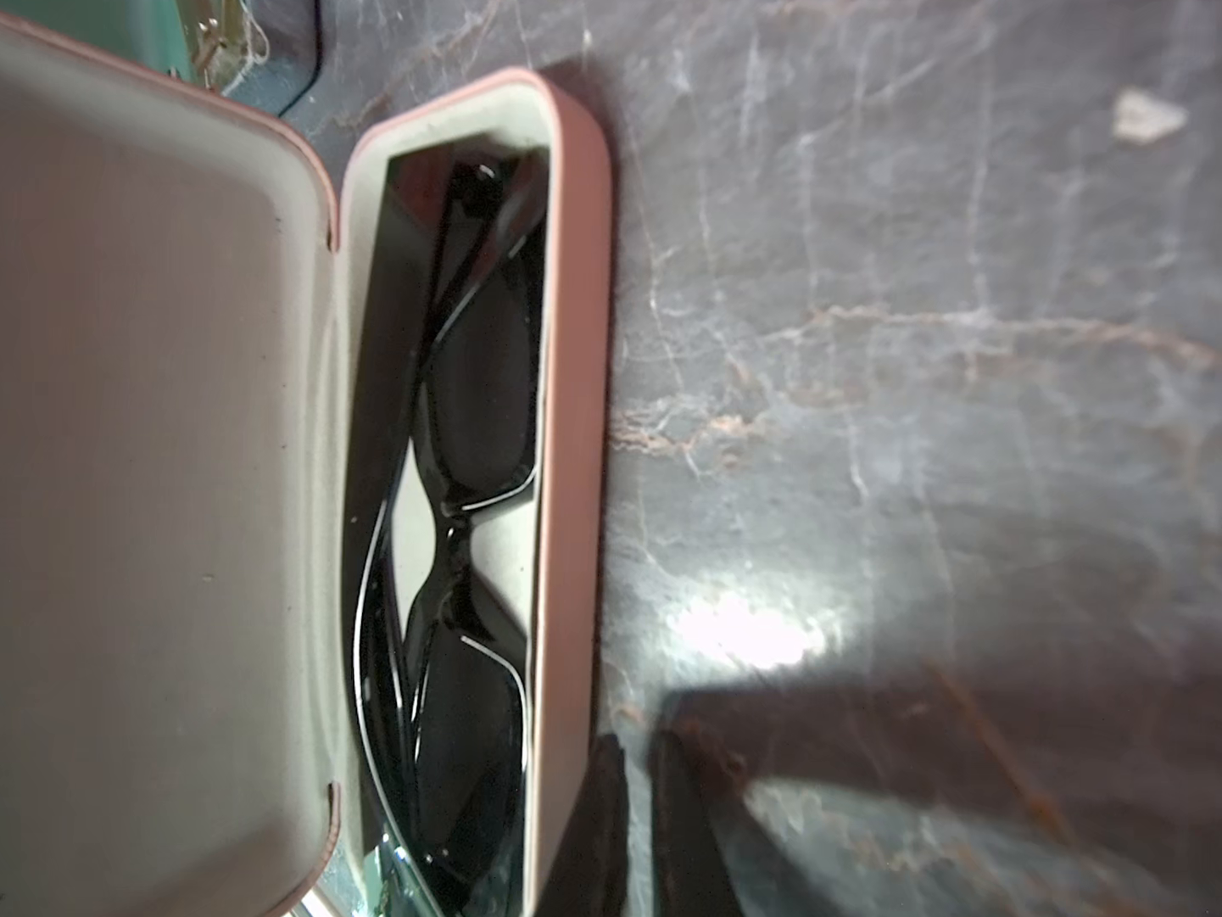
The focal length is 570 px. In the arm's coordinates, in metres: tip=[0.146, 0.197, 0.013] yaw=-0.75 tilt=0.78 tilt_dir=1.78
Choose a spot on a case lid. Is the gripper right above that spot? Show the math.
Case lid: at (88, 323)
Spot straight below the gripper: (658, 758)
Gap right in the picture ≈ -0.080 m
Gap up in the picture ≈ 0.069 m
Picture right, in the arm's axes = (cos(yaw), sin(yaw)) = (cos(-0.75), sin(-0.75)) = (0.732, -0.682)
Picture up, in the arm's axes = (-sin(yaw), cos(yaw)) = (0.682, 0.732)
Move = gap right × picture right + gap up × picture up = -0.080 × (0.732, -0.682) + 0.069 × (0.682, 0.732) = (-0.012, 0.105) m
New position = tip + move = (0.146, 0.197) + (-0.012, 0.105) = (0.134, 0.302) m
Distance to move = √((-0.012)² + 0.105²) = 0.106 m
Lined up (within 0.02 m)? 0.106 ≥ 0.02, so no
